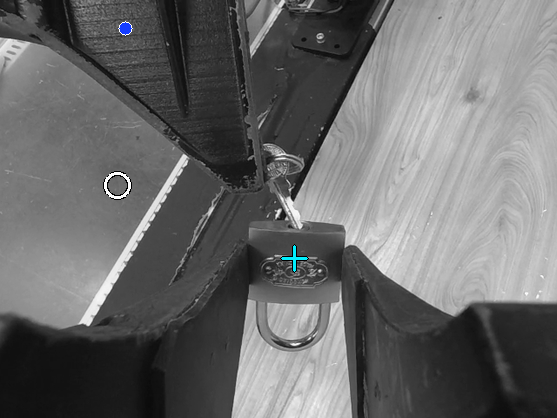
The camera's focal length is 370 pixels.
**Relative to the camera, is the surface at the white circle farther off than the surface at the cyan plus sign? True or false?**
true

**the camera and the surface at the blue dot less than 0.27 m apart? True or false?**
true

